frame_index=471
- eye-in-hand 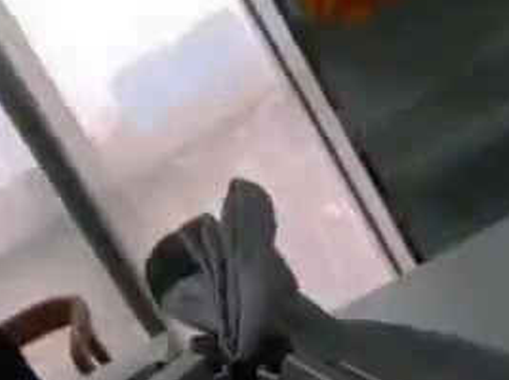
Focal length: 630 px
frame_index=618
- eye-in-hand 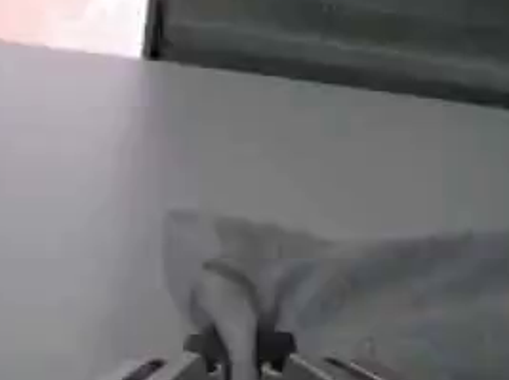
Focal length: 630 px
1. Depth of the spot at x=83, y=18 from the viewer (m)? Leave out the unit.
1.62
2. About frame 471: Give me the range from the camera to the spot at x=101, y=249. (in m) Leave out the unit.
1.83
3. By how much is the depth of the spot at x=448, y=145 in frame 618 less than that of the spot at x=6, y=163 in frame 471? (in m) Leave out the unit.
1.29
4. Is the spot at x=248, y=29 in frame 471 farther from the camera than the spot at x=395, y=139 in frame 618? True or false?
True
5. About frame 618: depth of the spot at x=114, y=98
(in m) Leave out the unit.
0.47
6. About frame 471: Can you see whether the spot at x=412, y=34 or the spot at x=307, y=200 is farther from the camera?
spot at x=307, y=200
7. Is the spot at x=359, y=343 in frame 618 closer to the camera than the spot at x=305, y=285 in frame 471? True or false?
True
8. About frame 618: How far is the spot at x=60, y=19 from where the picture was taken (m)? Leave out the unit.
1.61
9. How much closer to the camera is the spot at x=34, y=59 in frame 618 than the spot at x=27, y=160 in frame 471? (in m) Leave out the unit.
1.28
